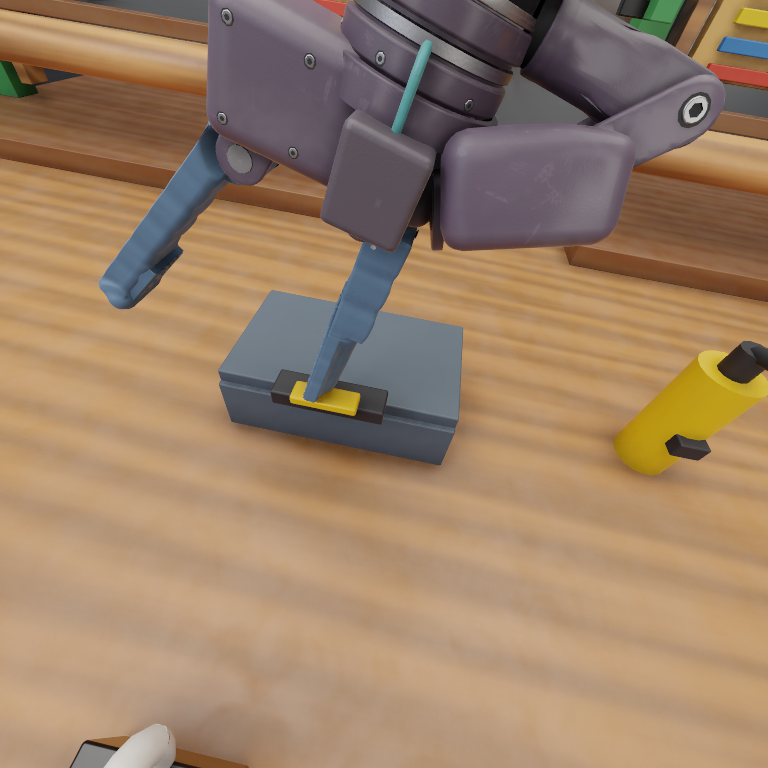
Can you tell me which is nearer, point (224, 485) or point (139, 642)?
point (139, 642)

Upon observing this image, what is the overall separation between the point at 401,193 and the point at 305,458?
11.22 inches

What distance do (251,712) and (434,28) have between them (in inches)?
14.01

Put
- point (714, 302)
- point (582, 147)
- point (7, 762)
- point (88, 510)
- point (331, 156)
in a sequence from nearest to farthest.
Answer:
point (582, 147)
point (331, 156)
point (7, 762)
point (88, 510)
point (714, 302)

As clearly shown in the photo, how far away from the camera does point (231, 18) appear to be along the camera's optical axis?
0.384 ft

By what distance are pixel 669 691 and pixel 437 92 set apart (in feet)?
1.311

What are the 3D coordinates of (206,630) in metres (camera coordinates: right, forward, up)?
(-0.127, 0.263, -0.176)

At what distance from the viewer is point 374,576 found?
0.298 m

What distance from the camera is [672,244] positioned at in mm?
702

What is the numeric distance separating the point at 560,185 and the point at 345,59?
82 millimetres

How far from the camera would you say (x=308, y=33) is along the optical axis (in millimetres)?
119

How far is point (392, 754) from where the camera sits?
0.758ft

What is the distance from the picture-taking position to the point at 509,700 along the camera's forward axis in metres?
0.255

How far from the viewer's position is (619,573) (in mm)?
320

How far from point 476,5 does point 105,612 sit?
0.386m

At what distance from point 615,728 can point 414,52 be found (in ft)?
1.288

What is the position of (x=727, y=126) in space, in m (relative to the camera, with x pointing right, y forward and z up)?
(0.611, 0.655, 0.458)

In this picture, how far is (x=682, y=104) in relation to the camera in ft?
0.407

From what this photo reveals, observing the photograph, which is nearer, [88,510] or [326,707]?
[326,707]

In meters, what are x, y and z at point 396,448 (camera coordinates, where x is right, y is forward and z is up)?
(0.012, 0.362, -0.063)

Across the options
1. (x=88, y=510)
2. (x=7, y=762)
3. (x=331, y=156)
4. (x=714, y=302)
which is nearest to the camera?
(x=331, y=156)

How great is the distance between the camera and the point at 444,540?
32.3cm

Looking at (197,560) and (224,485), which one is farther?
(224,485)
